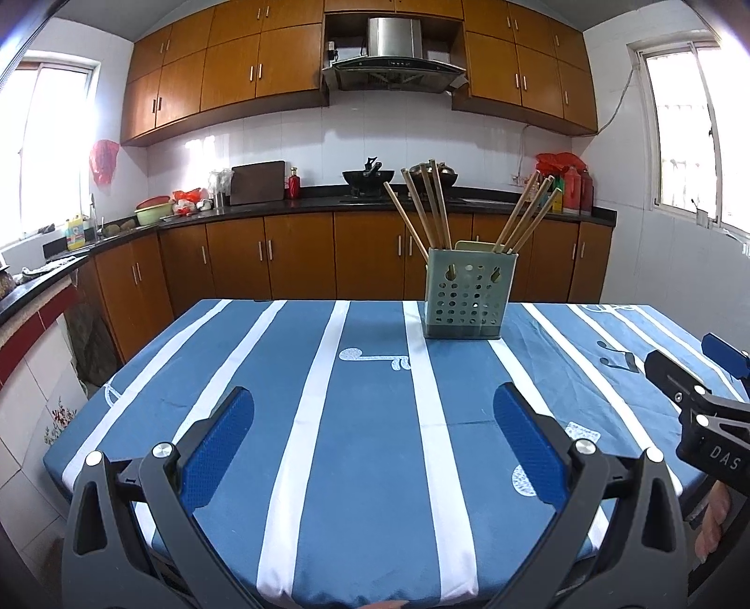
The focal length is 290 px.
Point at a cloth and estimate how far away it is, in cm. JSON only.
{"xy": [373, 480], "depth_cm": 21.5}
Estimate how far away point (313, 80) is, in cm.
129.4
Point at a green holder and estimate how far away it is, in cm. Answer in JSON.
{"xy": [467, 305], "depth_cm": 41.9}
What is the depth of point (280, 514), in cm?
17.6
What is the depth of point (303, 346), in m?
0.42
